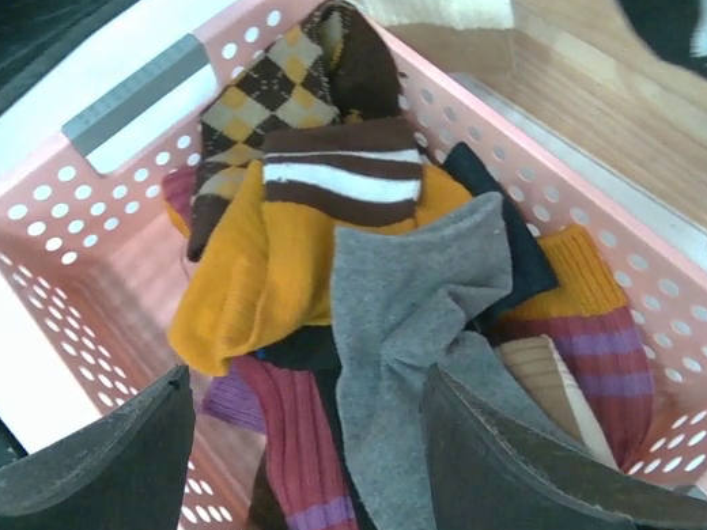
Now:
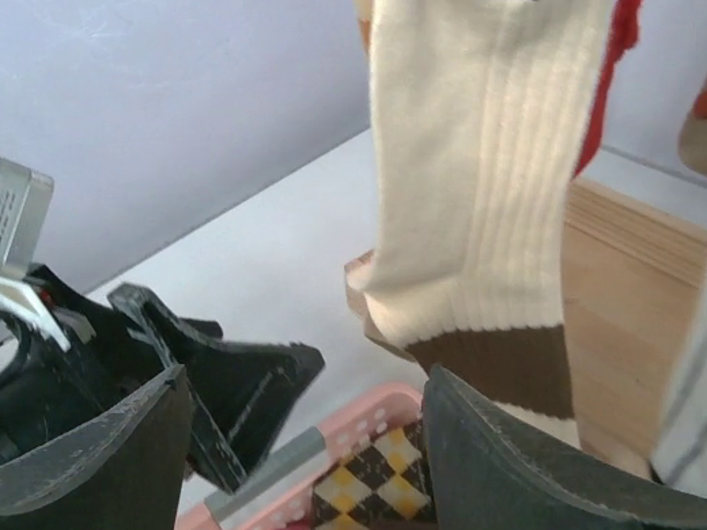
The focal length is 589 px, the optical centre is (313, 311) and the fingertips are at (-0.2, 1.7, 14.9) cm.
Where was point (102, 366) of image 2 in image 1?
out of view
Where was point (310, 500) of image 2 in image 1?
[200, 135]
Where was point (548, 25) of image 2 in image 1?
out of view
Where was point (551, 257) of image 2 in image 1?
out of view
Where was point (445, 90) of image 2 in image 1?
out of view
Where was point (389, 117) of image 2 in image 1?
out of view
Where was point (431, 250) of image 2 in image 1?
out of view
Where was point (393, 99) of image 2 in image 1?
out of view
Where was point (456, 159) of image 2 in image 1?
out of view
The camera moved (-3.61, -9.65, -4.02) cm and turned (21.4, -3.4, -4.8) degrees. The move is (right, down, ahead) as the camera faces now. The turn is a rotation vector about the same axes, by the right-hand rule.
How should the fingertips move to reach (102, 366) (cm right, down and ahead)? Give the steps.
In image 1: out of view, so can't triangulate
Depth ≈ 24.6 cm
Right of the camera = (x − centre x) × depth / focal length = (102 − 313) × 24.6 / 589 = -8.8 cm
Down from the camera = (y − centre y) × depth / focal length = (366 − 311) × 24.6 / 589 = 2.3 cm
From the fingertips = (right, down, depth) − fingertips = (-8.8, 2.3, 24.6) − (-0.2, 1.7, 14.9) = (-8.6, 0.6, 9.7) cm
Between the fingers? no
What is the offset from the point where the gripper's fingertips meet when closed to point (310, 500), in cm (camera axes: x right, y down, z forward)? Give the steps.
In image 1: (200, 135)
Lens distortion: small
Without the rotation = (200, 135) rotated by (-21.4, 3.4, 4.8) degrees = (245, 354)
Disparity in y = 354 − 500 = -146 px
Pixels from centre = 354 − 311 = 43 px
Depth = (focal length × move down − pixels from centre × move ahead) / disparity = (589 × (-9.65) − 43 × (-4.02)) / (-146) = (-5683.85 − (-172.86)) / (-146) = -5510.99 / (-146) = 37.7 cm
Right of the camera = (x − centre x) × depth / focal length = (310 − 313) × 37.7 / 589 = -0.2 cm
Down from the camera = (y − centre y) × depth / focal length = (500 − 311) × 37.7 / 589 = 12.1 cm
From the fingertips = (right, down, depth) − fingertips = (-0.2, 12.1, 37.7) − (-0.2, 1.7, 14.9) = (0.0, 10.4, 22.8) cm
Between the fingers? no
